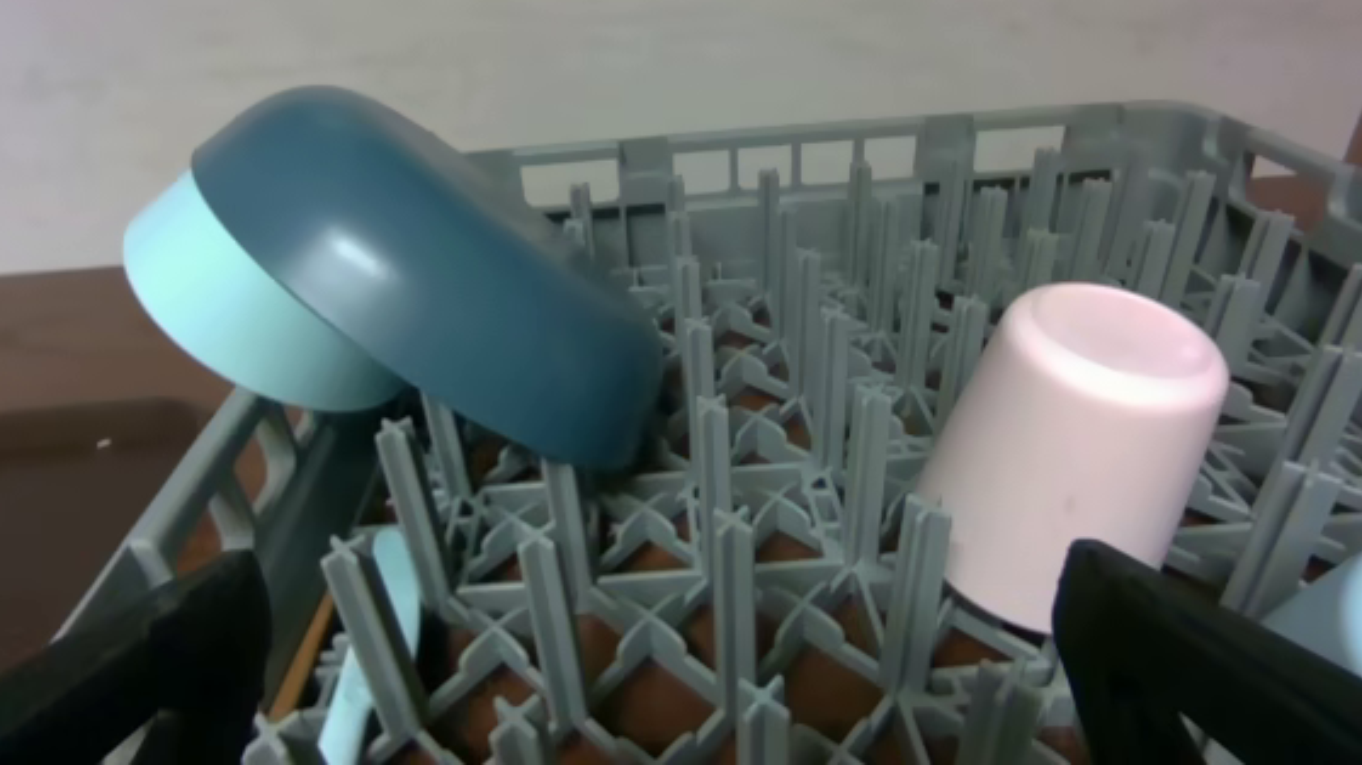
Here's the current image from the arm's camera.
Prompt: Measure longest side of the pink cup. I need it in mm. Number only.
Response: 107

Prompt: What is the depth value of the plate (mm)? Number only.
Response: 243

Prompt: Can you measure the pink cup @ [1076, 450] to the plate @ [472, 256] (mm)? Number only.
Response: 179

